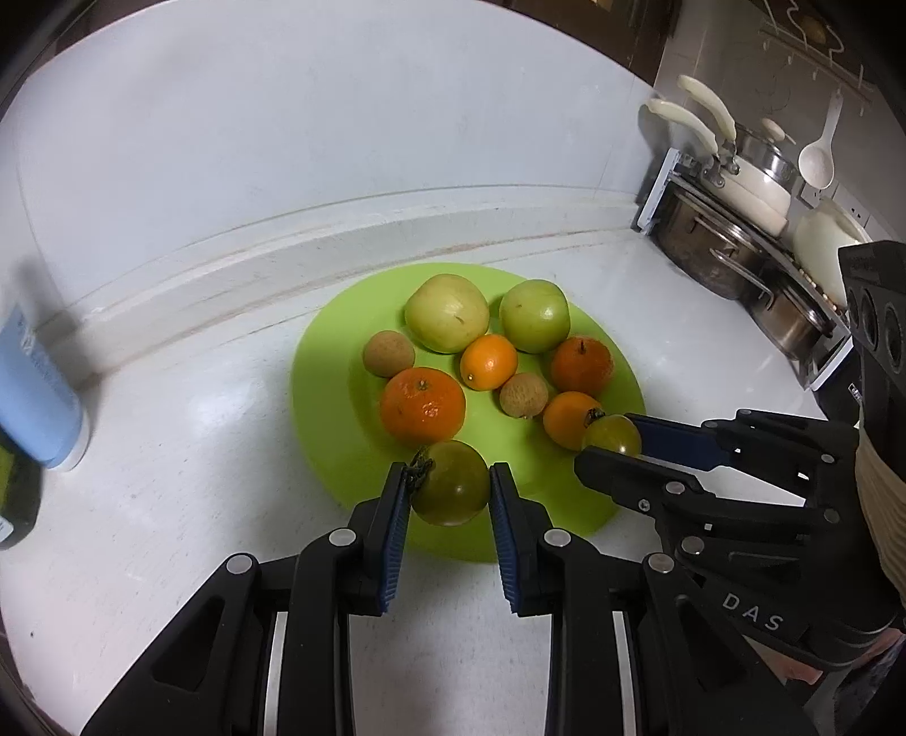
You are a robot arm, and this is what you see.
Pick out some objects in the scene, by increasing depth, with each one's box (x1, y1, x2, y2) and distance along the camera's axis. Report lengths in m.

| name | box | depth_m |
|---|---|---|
| green plate | [290, 263, 644, 562] | 0.167 |
| brown longan | [499, 373, 549, 418] | 0.188 |
| brown longan | [362, 330, 415, 378] | 0.191 |
| stainless steel pot | [652, 185, 767, 299] | 0.381 |

